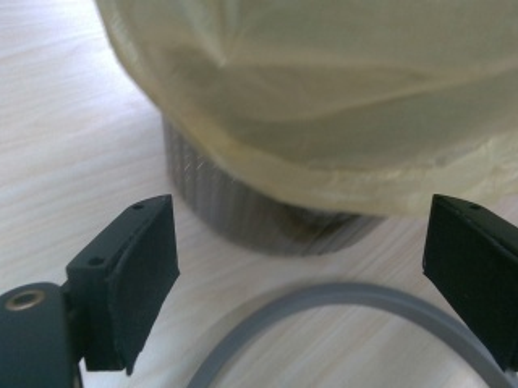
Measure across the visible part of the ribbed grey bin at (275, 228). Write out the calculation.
True size ≈ 11.9 cm
Edge pixels: (169, 167), (343, 246)
Apparent size = √((343 − 169)² + (246 − 167)²) = 191 px
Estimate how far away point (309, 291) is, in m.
0.210
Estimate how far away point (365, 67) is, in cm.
10.2
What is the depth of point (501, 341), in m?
0.073
